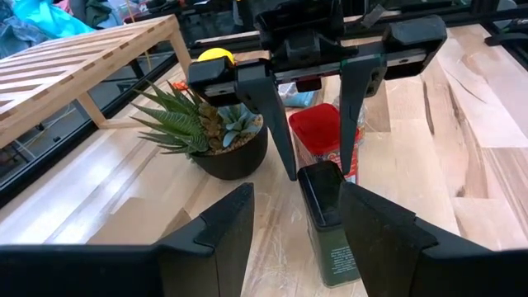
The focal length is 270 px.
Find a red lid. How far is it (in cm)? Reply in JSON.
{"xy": [314, 123], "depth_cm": 25.0}
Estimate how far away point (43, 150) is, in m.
0.487
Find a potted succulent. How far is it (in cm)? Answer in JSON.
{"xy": [219, 134], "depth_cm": 28.0}
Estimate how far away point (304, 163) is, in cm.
25.9
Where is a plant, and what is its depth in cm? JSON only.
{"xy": [237, 115], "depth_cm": 28.3}
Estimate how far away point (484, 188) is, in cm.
25.2
